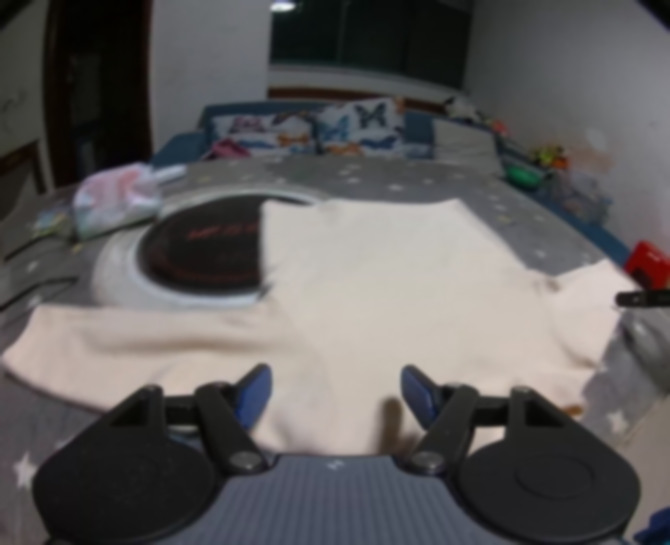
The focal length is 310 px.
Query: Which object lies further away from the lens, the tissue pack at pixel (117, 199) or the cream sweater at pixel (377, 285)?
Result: tissue pack
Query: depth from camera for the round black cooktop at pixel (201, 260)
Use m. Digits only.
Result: 0.28
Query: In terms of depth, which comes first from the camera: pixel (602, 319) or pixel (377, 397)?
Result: pixel (377, 397)
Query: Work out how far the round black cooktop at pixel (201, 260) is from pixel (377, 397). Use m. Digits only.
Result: 0.21
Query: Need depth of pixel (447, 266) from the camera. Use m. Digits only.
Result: 0.29
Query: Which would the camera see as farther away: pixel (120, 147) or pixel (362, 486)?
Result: pixel (120, 147)
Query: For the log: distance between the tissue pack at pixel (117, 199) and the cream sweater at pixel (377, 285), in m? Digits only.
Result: 0.32
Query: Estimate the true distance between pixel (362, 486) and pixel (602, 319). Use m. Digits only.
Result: 0.34
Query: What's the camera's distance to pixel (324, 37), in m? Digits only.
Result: 2.02
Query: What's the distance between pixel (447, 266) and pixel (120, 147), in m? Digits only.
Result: 3.76
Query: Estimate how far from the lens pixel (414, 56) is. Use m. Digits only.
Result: 2.29
